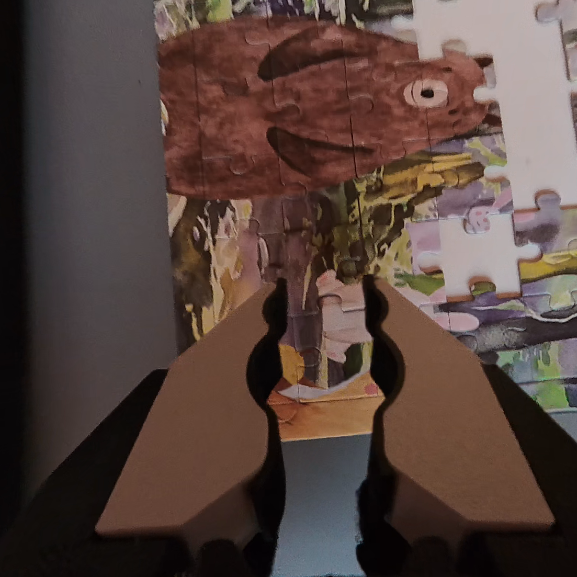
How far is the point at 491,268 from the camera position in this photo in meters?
0.17

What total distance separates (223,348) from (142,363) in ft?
0.28

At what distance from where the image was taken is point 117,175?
0.612 feet

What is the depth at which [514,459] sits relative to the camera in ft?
0.22

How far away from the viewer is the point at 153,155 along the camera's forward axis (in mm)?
186

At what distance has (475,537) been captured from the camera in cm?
5.7

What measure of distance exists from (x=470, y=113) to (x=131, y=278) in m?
0.16

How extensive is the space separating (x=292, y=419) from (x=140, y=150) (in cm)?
12.7

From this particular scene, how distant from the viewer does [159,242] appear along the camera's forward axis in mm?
181

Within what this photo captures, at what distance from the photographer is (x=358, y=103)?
182mm

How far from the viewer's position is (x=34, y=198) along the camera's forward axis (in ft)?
0.62

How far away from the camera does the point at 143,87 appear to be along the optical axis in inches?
7.52

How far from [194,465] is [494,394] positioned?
60 millimetres

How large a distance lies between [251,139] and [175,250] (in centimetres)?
5.6

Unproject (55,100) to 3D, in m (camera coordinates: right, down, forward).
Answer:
(-0.096, -0.077, 0.194)

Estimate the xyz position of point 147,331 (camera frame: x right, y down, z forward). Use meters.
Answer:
(-0.056, 0.018, 0.176)

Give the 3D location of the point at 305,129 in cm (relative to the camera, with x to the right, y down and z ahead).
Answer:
(0.8, -6.5, 18.2)
